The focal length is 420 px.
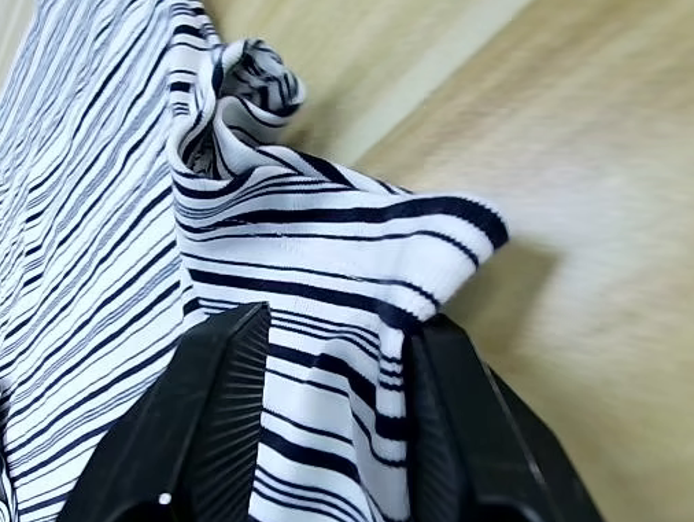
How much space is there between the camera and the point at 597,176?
0.08 m

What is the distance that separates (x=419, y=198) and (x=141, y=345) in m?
0.14

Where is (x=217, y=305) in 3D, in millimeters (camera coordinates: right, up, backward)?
(-42, -15, -134)

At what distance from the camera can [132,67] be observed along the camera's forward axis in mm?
202

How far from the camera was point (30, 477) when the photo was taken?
0.763ft

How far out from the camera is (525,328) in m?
0.08

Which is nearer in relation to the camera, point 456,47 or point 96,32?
point 456,47

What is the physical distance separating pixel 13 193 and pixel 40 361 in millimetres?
141

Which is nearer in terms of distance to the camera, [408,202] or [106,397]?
[408,202]

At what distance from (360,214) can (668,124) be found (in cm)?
6.2

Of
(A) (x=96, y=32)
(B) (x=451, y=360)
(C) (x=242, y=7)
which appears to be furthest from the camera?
(A) (x=96, y=32)

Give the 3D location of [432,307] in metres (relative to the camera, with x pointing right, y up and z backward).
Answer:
(0.016, -0.009, -0.079)

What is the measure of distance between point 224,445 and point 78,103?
25.0cm

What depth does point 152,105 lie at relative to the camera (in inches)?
7.21

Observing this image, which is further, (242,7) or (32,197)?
(32,197)

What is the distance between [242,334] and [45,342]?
22.9cm

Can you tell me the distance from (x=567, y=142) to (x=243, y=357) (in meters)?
0.08

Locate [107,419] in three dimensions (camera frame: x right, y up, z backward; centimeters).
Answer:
(-11.3, -7.5, -18.9)

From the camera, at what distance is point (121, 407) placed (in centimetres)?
18.0

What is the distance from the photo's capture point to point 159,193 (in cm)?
17.3

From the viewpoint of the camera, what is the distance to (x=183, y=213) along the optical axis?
0.13 metres

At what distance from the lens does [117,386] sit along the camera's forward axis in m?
0.18

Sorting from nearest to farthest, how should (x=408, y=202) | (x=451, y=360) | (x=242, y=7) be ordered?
(x=451, y=360)
(x=408, y=202)
(x=242, y=7)
